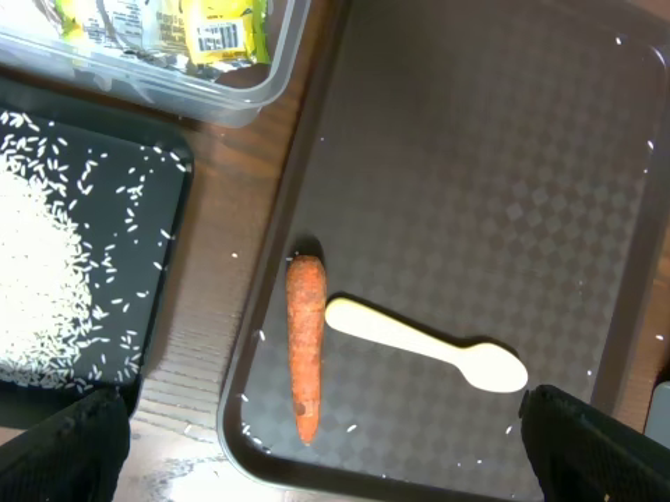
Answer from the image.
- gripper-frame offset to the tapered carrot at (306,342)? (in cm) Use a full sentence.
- The fingertips will meet the tapered carrot at (306,342) after a gripper-frame move of 0.9cm left, 11.0cm down and 16.8cm forward.
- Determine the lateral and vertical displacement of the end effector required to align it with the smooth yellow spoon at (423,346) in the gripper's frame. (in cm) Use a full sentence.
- The alignment correction needed for the smooth yellow spoon at (423,346) in the gripper's own frame is 7.5cm right and 13.6cm down.
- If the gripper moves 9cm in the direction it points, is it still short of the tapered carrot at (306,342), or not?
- yes
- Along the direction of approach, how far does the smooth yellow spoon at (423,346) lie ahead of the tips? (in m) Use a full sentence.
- The forward distance from the fingertips along the gripper's axis to the smooth yellow spoon at (423,346) is 0.197m.
